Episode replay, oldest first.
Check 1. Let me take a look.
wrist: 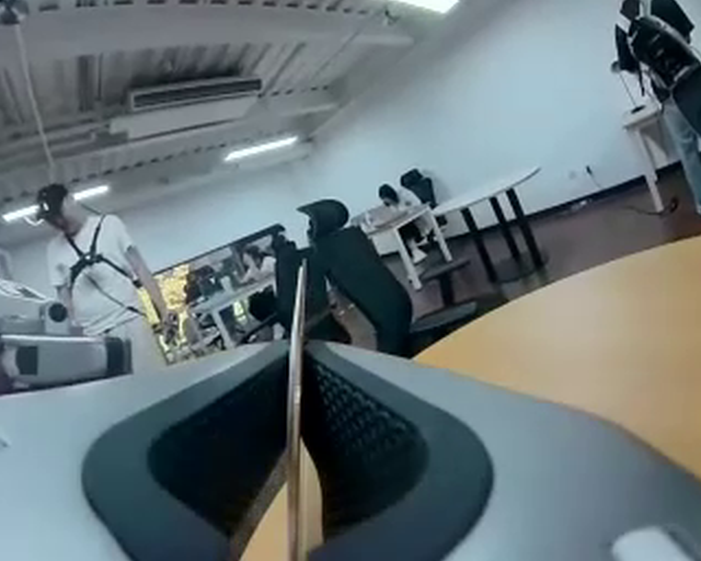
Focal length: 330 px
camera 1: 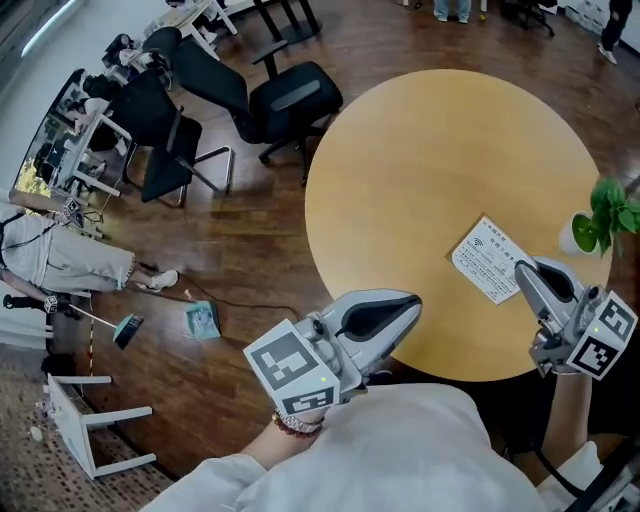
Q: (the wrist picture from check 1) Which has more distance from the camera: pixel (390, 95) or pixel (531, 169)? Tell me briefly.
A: Out of pixel (531, 169) and pixel (390, 95), the one further from the camera is pixel (390, 95).
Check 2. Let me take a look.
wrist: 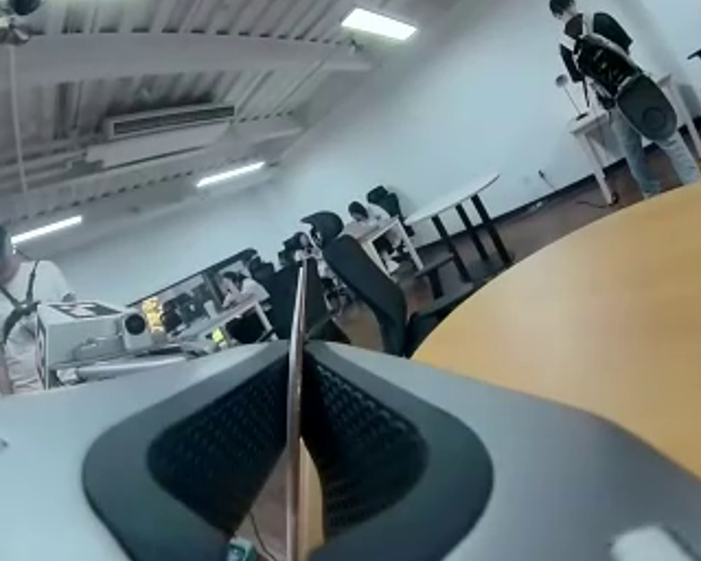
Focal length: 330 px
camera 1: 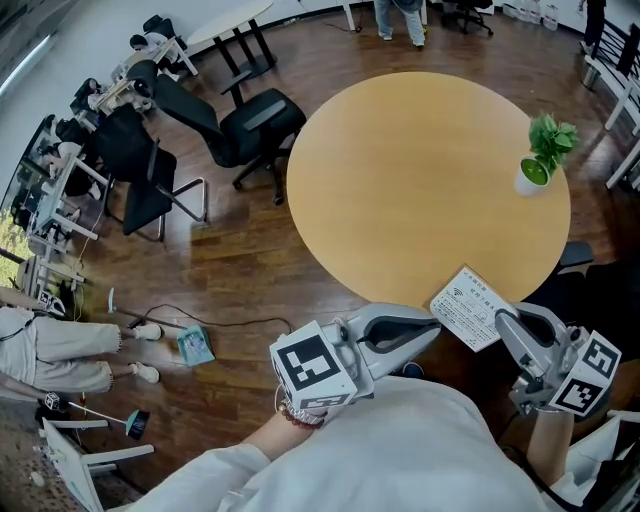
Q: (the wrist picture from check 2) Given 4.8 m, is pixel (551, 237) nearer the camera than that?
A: yep
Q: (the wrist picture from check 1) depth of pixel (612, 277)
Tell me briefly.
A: Seen from the camera, pixel (612, 277) lies at a depth of 0.72 m.
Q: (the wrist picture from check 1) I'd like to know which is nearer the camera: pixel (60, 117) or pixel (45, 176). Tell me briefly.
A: The nearer to the camera, of pixel (60, 117) and pixel (45, 176), is pixel (60, 117).
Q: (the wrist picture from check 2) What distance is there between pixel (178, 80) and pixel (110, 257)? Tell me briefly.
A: Pixel (178, 80) and pixel (110, 257) are 2.99 m apart.
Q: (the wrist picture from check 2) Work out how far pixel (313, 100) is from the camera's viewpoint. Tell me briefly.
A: The distance from the camera to pixel (313, 100) is 4.74 m.
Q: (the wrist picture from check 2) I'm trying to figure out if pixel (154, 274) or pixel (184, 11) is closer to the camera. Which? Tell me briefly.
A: Checking pixel (154, 274) against pixel (184, 11), the one with less depth is pixel (184, 11).
